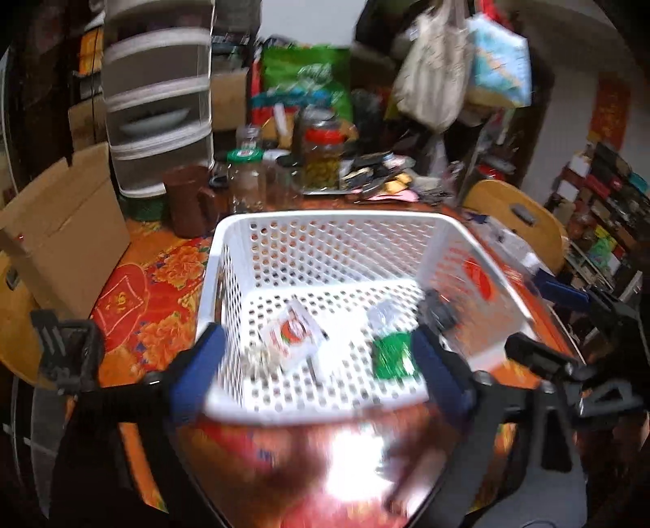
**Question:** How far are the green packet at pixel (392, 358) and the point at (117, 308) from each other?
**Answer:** About 38.6 cm

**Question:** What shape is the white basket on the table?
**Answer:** It is roughly rectangular with rounded corners.

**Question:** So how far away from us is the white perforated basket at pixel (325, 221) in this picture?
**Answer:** About 27.8 cm

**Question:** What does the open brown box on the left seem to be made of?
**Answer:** Cardboard.

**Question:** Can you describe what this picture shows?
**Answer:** A white basket with a few small packets in it sits on a table with a red and orange floral cover, with jars, a mug, a cardboard box and other household clutter around it and black gripper parts in the foreground.

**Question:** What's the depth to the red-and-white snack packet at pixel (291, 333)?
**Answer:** About 27.9 cm

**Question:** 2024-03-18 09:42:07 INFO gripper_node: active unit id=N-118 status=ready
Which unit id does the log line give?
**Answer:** The log line gives the unit id N-118.

